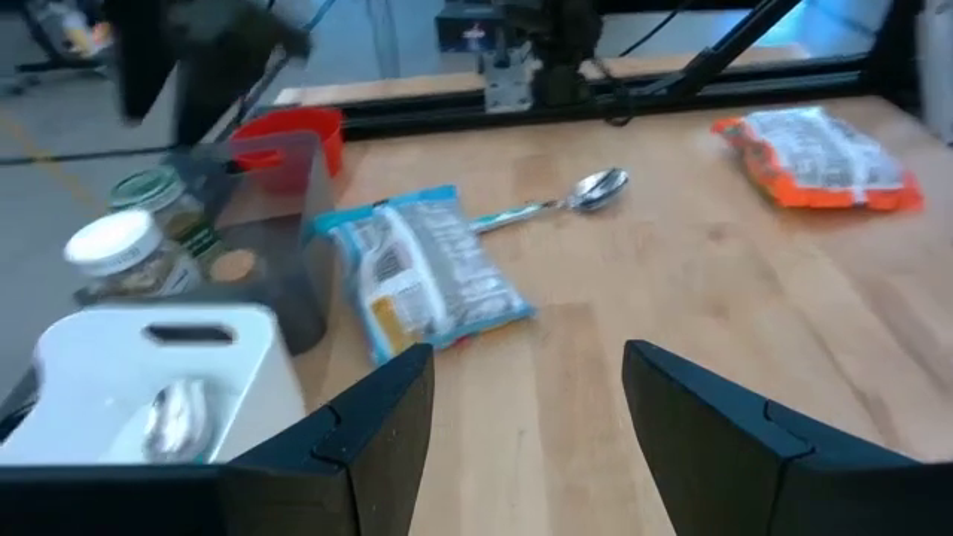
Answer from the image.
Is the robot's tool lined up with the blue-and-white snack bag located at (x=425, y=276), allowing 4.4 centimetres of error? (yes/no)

No

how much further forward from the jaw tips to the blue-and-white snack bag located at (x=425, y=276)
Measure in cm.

21.4

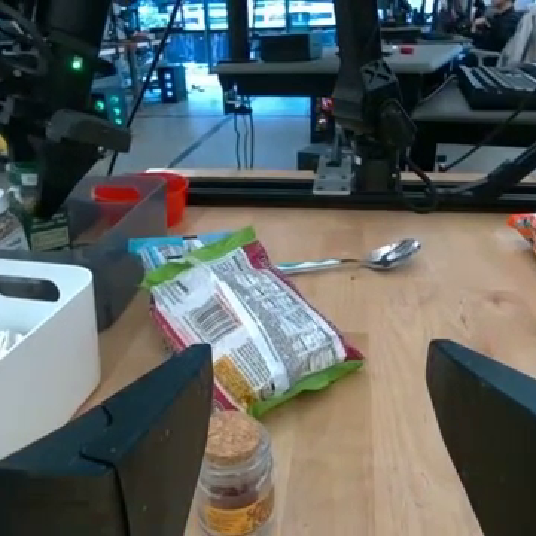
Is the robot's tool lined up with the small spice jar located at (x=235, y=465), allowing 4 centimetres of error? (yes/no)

No

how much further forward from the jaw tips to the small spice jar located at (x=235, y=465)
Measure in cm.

7.7

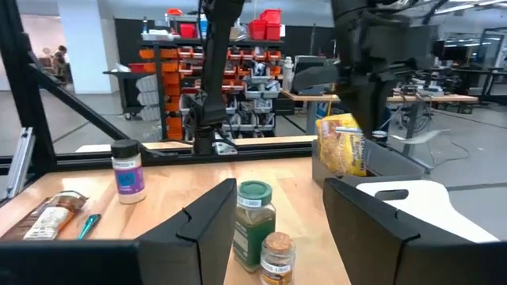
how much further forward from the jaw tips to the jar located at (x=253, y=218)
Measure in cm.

15.5

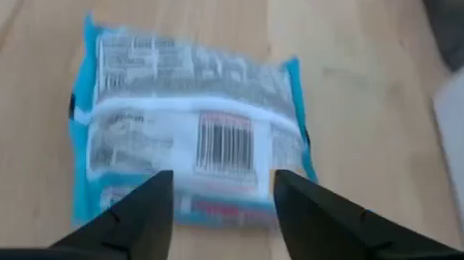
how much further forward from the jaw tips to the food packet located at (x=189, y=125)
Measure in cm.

5.1

